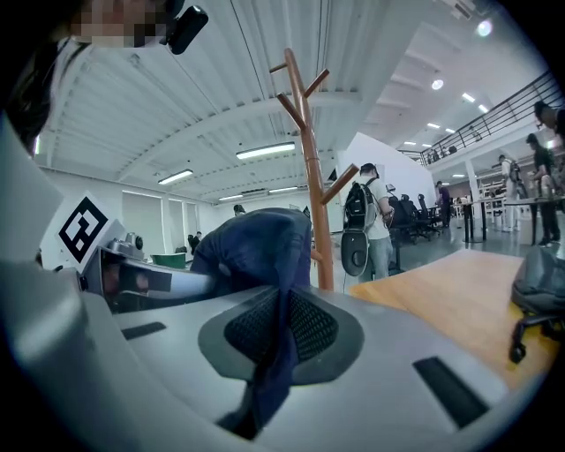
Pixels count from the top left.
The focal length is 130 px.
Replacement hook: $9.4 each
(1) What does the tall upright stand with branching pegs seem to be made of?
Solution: It seems to be made of wood.
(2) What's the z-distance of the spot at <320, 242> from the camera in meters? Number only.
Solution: 0.26
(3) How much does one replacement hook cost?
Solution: One replacement hook costs $9.4.
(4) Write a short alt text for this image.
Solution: Fisheye view of a busy indoor workspace, with dark blue fabric in front of the camera and people in the background.
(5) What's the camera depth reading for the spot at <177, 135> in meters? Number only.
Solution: 1.79
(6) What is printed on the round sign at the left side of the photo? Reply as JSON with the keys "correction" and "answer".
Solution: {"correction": "The sign is diamond-shaped, not round.", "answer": "A black and white geometric pattern"}
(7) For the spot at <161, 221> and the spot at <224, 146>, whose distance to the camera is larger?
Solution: spot at <161, 221>
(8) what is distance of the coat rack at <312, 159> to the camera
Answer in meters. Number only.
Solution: 0.26
